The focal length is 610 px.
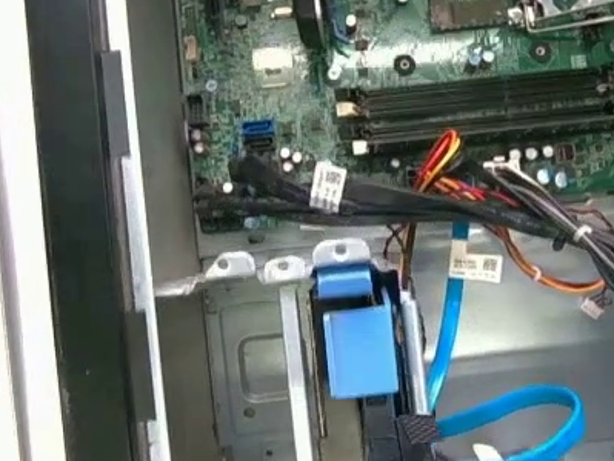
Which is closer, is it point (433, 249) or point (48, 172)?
point (48, 172)

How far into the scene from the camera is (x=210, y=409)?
0.328m

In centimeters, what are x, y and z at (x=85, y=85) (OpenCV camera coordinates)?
(-6.2, -4.1, 17.5)

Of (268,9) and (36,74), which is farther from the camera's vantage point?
(268,9)

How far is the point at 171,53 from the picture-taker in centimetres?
32.1

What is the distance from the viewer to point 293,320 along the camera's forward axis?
191 millimetres

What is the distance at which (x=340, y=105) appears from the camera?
1.013 ft

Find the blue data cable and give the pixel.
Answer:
[571,423]

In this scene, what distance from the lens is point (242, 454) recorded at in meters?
0.341

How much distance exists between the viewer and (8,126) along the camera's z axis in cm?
35.9

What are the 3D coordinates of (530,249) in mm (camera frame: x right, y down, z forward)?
(122, 11, 326)

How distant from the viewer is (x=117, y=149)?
180mm

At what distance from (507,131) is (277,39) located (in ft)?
0.432

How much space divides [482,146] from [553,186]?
44 mm

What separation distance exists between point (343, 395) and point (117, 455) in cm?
6.5

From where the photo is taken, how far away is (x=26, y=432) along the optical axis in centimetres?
35.8
